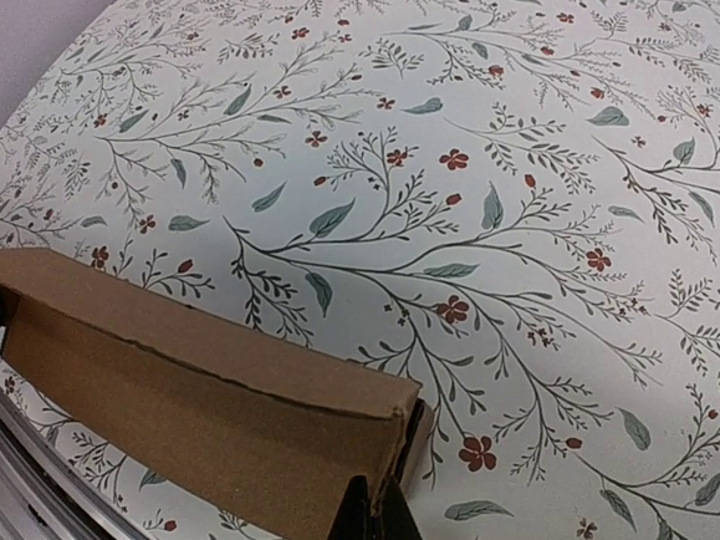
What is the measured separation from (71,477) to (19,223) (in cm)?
24.3

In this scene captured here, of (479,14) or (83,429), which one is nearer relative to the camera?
(83,429)

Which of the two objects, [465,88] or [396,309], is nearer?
[396,309]

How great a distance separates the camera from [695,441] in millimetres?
161

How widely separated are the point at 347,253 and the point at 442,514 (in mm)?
146

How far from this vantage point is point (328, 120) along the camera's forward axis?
0.281m

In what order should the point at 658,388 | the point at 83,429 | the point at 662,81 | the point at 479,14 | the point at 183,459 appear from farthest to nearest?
1. the point at 479,14
2. the point at 662,81
3. the point at 83,429
4. the point at 658,388
5. the point at 183,459

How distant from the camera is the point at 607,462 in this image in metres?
0.168

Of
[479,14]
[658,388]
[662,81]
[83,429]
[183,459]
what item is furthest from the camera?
[479,14]

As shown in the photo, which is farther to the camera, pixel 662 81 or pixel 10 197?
pixel 10 197

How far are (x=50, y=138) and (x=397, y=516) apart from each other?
0.475m

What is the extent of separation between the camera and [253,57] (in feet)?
1.083

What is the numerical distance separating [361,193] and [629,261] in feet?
0.536

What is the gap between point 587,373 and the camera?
0.188 meters

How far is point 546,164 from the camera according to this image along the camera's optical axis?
24.0cm

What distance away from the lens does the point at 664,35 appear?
27.7 centimetres

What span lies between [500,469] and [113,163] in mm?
355

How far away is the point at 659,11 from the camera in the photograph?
291mm

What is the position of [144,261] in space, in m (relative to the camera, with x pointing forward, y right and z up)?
(0.261, -0.145, 0.006)

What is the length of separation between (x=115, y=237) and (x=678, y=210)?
0.384 meters

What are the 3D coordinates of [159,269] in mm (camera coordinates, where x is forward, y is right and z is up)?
(256, -130, 1)

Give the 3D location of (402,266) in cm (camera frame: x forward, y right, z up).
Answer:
(22.8, 2.3, 0.2)

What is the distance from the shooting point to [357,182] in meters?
0.256
